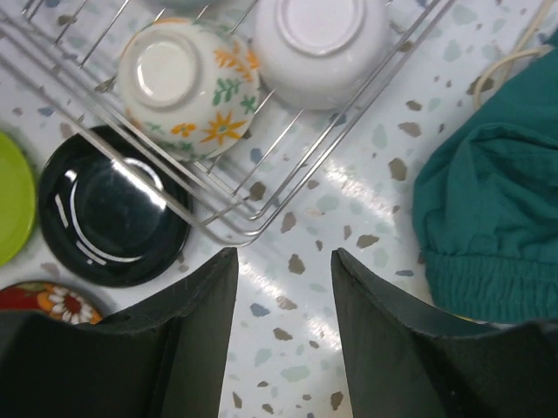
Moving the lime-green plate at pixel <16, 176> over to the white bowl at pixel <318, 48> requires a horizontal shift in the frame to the right.
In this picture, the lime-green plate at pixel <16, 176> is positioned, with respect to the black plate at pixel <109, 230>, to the left.
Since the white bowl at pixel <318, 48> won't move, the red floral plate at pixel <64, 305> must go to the right in the image to meet it.
